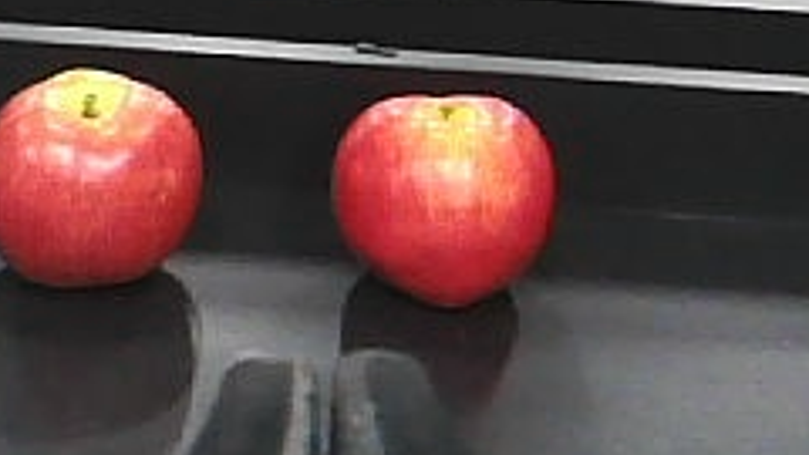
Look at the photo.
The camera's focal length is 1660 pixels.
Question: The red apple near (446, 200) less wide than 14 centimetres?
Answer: yes

